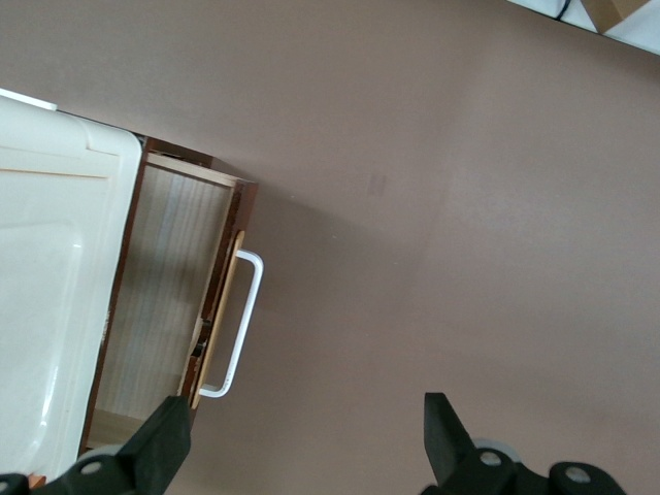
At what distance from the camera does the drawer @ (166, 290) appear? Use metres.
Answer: In this image, the depth of the drawer @ (166, 290) is roughly 0.433 metres.
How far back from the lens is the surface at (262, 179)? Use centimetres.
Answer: Seen from the camera, the surface at (262, 179) lies at a depth of 56.6 centimetres.
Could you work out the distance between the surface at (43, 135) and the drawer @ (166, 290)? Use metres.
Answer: The real-world distance between the surface at (43, 135) and the drawer @ (166, 290) is approximately 0.224 metres.
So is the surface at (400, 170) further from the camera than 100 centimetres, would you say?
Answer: No.
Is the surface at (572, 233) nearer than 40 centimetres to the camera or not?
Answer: No.
